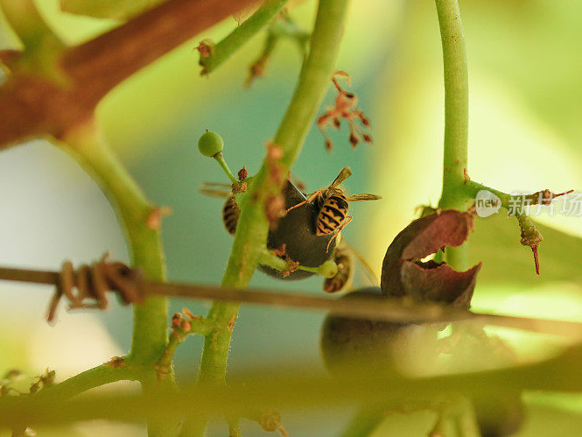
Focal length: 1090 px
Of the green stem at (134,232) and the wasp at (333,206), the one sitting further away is the wasp.
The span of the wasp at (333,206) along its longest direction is 0.014 m.
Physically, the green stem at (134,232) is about 0.038 m in length.
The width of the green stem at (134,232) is 0.005 m.
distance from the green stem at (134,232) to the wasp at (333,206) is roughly 0.053 m
